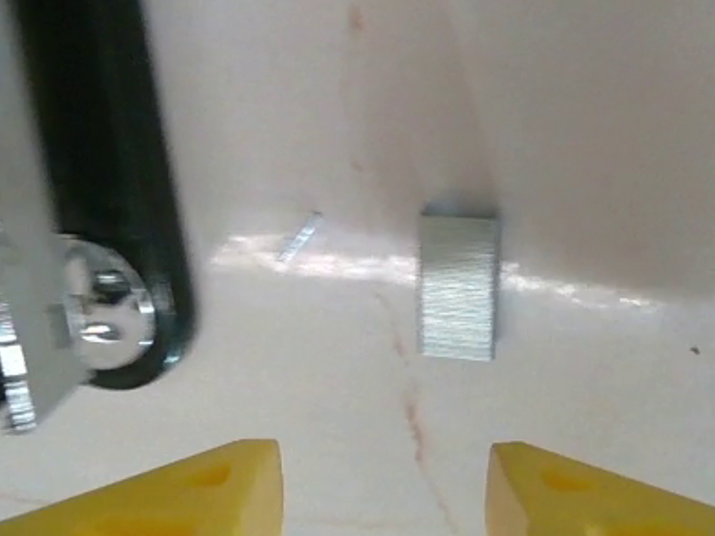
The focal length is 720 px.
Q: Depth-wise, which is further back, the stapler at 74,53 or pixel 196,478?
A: The stapler at 74,53.
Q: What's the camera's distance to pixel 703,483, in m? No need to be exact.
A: About 0.13 metres.
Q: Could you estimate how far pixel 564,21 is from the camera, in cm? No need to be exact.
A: About 10 centimetres.
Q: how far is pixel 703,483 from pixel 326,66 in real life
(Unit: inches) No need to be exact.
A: About 4 inches.
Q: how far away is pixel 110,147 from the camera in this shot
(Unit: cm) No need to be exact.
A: About 12 centimetres.
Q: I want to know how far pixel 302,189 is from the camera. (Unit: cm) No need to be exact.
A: About 12 centimetres.
